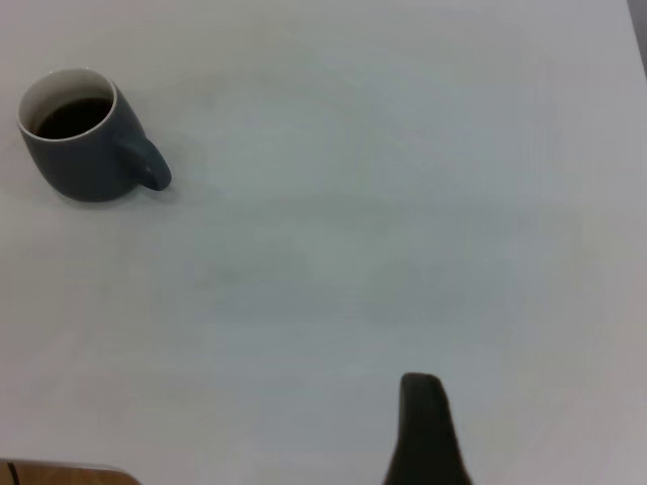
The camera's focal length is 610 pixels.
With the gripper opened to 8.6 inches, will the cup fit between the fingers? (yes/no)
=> yes
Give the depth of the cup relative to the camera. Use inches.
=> about 20.2 inches
